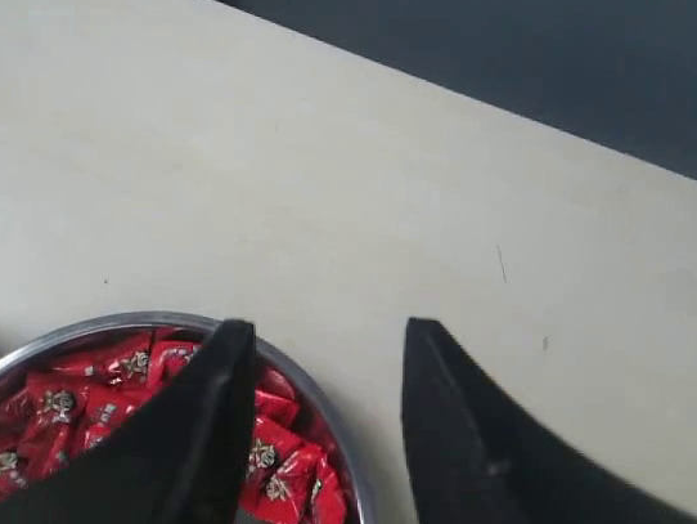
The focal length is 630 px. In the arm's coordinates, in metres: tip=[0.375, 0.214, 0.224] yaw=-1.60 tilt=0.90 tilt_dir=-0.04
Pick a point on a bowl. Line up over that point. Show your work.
Bowl: at (320, 424)
Where the gripper would land: (309, 497)
Offset right in the picture ~ 0.004 m
Offset up in the picture ~ 0.033 m
Picture right, in the arm's axes = (cos(yaw), sin(yaw)) = (cos(-1.60), sin(-1.60)) = (-0.029, -1.000)
Picture up, in the arm's axes = (-sin(yaw), cos(yaw)) = (1.000, -0.029)
Move = offset right * picture right + offset up * picture up = 0.004 * (-0.029, -1.000) + 0.033 * (1.000, -0.029) = (0.033, -0.005) m
Goal = tip + move = (0.375, 0.214) + (0.033, -0.005) = (0.408, 0.209) m
Length of the move = sqrt(0.033**2 + (-0.005)**2) = 0.033 m
Lined up before moving (within 0.02 m)? 0.033 >= 0.02, so no
